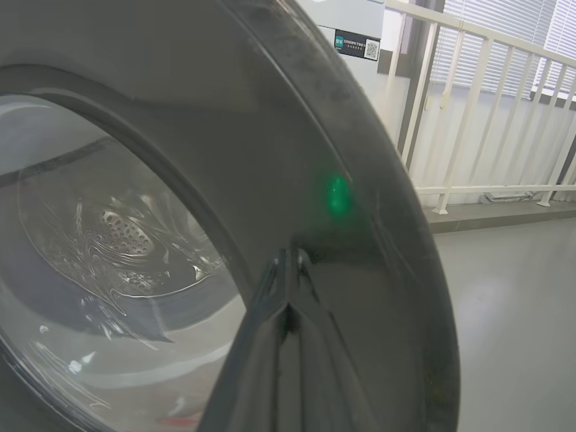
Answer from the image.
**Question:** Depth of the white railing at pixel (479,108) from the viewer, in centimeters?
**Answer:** 162.7 centimeters.

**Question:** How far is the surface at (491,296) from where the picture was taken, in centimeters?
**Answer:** 111.8 centimeters.

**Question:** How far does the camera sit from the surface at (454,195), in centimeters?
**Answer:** 188.1 centimeters.

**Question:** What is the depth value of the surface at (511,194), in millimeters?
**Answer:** 2026 millimeters.

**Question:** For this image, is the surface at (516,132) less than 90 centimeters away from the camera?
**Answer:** No.

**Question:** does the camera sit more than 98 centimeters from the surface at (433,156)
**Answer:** Yes.

